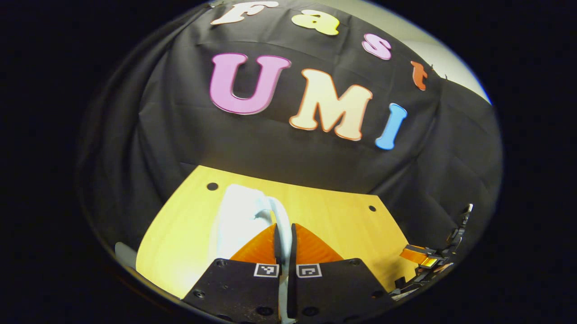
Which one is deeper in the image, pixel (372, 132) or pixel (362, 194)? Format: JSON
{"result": "pixel (362, 194)"}
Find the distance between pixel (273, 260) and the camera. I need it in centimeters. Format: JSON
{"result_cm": 7.4}
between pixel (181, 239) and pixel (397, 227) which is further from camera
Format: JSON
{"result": "pixel (397, 227)"}
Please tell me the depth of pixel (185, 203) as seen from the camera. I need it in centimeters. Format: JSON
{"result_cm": 43.9}
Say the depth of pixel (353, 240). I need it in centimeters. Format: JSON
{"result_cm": 47.1}
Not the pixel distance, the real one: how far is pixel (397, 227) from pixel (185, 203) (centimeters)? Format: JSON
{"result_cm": 104.9}
